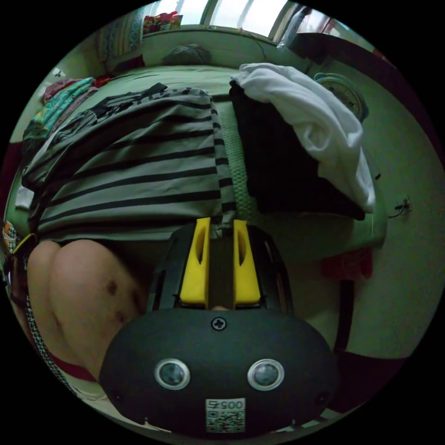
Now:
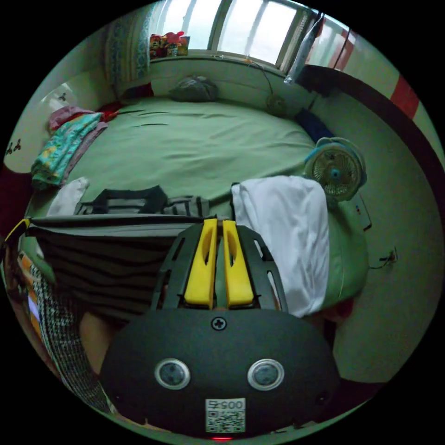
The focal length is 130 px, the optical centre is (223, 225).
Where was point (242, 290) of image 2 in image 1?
moved
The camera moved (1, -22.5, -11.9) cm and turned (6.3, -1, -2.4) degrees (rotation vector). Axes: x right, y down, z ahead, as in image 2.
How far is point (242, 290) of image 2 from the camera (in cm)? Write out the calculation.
In image 1: it moved, so can't triangulate
Depth by eye: about 6.5 cm
